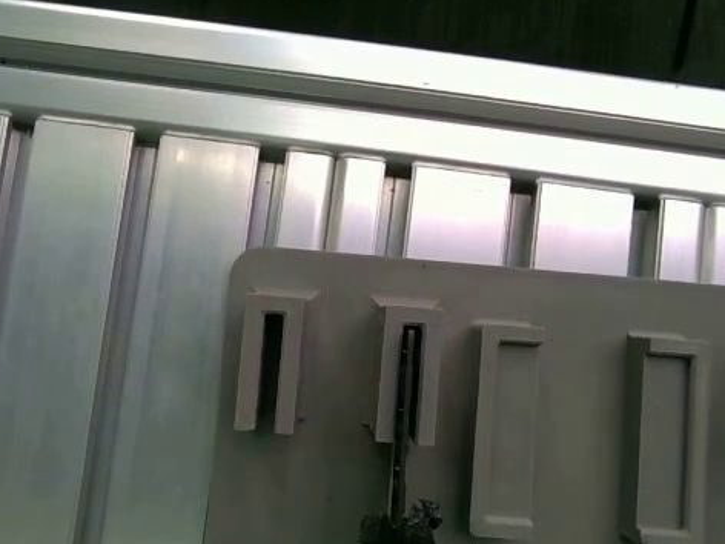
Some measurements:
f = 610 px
**Give an estimate of the distance between the spot at (320, 89) and the spot at (589, 478). In cm, please.**
14.2

**The spot at (318, 372) is how far from the spot at (34, 326) (cm)?**
8.6

**Tell me the distance between the spot at (155, 461) and the spot at (56, 469). In cm, please.**
3.0

**For this image, determine the depth of the spot at (589, 478). In cm, please.**
18.1

**Need depth of the spot at (56, 469) from the camera. In cm, please.**
17.6

**Quick one: depth of the spot at (34, 326) (cm)?**
17.8

**At what distance from the camera does the spot at (523, 418) appear (cm)?**
17.3

